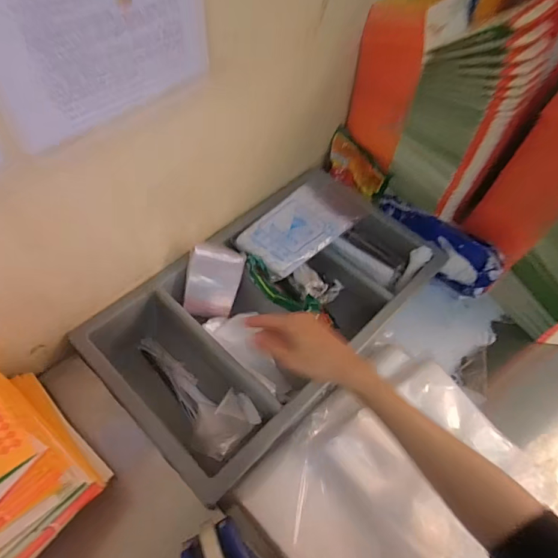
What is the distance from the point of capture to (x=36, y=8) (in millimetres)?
302

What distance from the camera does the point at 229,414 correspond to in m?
0.502

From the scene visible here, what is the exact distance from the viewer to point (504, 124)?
58.1 centimetres

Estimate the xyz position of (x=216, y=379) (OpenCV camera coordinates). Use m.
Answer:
(-0.086, 0.139, 0.552)

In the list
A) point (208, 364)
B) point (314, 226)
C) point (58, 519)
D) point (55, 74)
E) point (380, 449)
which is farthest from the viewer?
point (314, 226)

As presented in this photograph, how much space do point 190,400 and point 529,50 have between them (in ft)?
2.043

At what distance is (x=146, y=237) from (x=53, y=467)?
0.291m

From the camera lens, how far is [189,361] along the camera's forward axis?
58.0cm

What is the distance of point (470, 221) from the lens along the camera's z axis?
692 millimetres

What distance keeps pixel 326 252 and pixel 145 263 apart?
273mm

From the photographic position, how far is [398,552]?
0.457 metres

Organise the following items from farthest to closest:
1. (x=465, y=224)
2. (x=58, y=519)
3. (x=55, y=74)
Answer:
1. (x=465, y=224)
2. (x=58, y=519)
3. (x=55, y=74)

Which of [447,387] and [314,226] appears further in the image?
[314,226]

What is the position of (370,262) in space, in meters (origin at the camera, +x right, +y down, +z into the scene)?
(0.134, -0.023, 0.600)

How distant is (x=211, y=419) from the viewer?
1.600 ft

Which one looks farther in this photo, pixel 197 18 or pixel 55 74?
pixel 197 18

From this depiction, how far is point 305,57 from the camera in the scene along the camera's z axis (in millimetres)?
570

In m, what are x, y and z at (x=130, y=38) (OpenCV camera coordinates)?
(-0.129, -0.208, 0.362)

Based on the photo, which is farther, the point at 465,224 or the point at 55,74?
the point at 465,224

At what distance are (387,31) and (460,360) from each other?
498mm

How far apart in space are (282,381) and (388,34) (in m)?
0.513

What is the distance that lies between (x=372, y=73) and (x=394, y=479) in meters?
0.585

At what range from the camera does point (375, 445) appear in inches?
19.84
